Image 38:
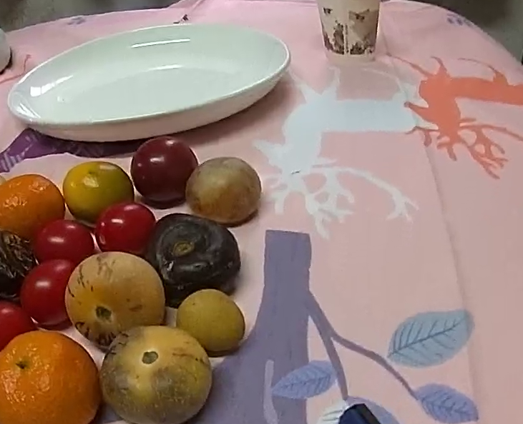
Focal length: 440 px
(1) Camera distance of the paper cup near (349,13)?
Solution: The paper cup near (349,13) sits about 39.5 centimetres away.
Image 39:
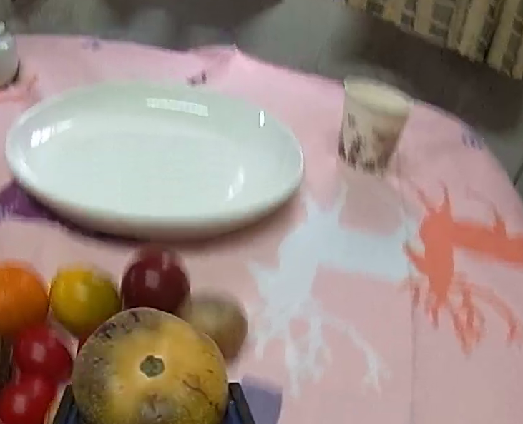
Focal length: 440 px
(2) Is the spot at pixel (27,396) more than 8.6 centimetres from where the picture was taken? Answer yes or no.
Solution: Yes.
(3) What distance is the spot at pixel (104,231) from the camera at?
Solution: That's 28.2 centimetres.
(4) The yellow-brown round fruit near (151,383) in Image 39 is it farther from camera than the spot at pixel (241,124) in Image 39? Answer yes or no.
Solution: No.
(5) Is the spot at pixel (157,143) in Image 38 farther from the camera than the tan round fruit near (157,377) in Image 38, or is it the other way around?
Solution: The spot at pixel (157,143) in Image 38, by depth.
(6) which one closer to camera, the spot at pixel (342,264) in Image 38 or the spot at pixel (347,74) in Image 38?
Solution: Should be the spot at pixel (342,264) in Image 38.
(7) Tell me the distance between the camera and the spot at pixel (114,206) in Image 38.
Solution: Its depth is about 21.7 centimetres.
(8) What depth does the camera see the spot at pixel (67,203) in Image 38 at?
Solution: Depth: 23.0 centimetres.
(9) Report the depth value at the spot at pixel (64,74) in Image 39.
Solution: Roughly 51.4 centimetres from the viewpoint.
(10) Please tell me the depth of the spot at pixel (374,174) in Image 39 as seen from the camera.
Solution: Roughly 44.0 centimetres.
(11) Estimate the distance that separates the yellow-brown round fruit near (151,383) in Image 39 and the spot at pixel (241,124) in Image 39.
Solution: Straight line: 37.3 centimetres.
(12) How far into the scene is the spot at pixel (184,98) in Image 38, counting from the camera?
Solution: Its depth is about 37.0 centimetres.
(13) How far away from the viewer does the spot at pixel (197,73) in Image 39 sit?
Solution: 58.9 centimetres or so.
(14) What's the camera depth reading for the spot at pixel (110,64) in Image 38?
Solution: I'd estimate 44.4 centimetres.
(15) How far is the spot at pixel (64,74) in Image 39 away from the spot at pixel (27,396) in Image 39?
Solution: 46.5 centimetres
